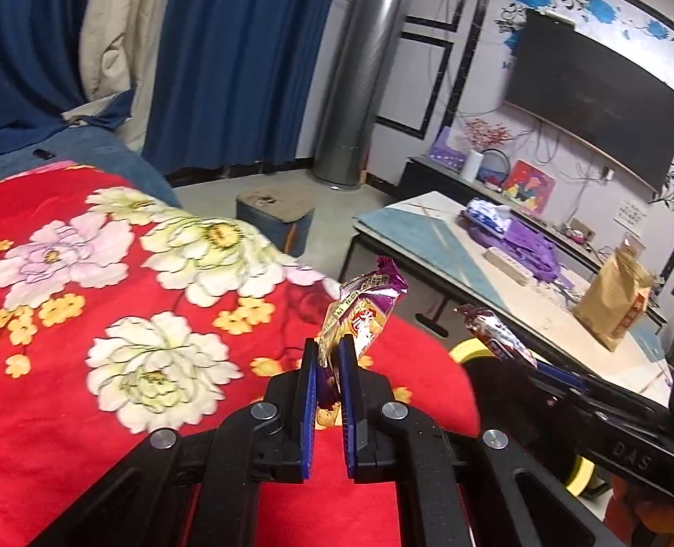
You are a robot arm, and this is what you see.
1. Estimate the distance from the camera to the surface at (295, 354). Reply in plain English.
Maybe 25 cm.
2. Determine whether the surface at (495, 282) is located at a distance greater than 170 cm from the camera. Reply YES or NO.
NO.
3. Verify: the surface at (171, 411) has smaller depth from the camera than the surface at (393, 256). Reply YES or NO.
YES.
4. What's the depth of the surface at (420, 215) in this frame? Reply in plain English.
That's 105 cm.
5. Okay, the surface at (522, 77) versus the surface at (71, 282): which one's closer to the camera? Reply in plain English.
The surface at (71, 282), by the look of it.
6. Checking: how far is the surface at (171, 411) from the surface at (295, 354)? Reply in plain English.
That's roughly 11 cm.
7. Length of the straight line joining the surface at (71, 282) and the surface at (420, 215)? Reply in plain English.
Straight line: 100 cm.
